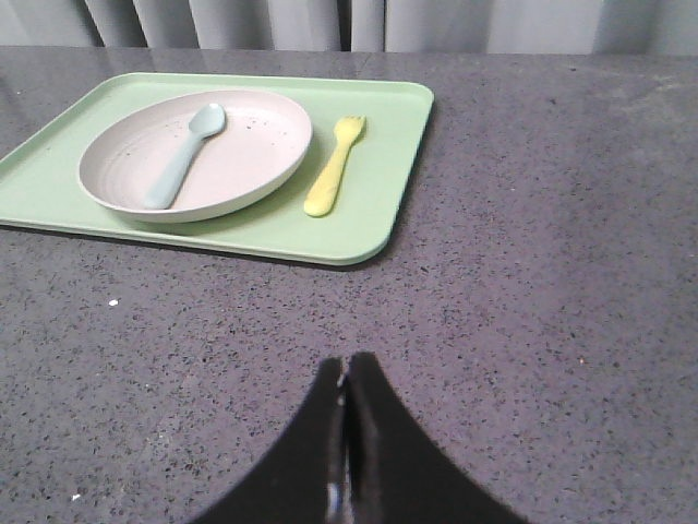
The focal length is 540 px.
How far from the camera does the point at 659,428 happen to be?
266 mm

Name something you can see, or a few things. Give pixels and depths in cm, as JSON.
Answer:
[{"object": "pale blue-grey spoon", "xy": [179, 159], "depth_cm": 46.8}, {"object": "fork", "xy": [333, 166], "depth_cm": 45.2}]

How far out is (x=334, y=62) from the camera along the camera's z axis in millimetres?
631

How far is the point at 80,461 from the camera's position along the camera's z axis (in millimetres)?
281

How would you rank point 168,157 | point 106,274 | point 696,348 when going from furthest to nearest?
point 168,157
point 106,274
point 696,348

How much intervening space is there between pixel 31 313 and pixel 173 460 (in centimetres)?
16.4

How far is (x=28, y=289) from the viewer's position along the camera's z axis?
382 millimetres

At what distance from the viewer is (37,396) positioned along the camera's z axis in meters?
0.314

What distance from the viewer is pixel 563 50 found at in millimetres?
608

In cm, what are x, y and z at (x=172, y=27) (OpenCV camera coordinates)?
(-23.1, -29.6, 72.4)

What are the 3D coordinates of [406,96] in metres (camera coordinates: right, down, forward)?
(0.061, -0.154, 0.543)

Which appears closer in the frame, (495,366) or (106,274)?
(495,366)

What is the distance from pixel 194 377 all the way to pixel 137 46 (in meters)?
0.601

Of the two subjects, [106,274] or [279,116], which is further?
[279,116]

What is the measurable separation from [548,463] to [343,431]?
213 millimetres

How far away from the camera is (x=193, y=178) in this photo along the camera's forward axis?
457 mm

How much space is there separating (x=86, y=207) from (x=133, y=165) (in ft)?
0.195

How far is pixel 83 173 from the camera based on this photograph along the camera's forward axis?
17.43 inches
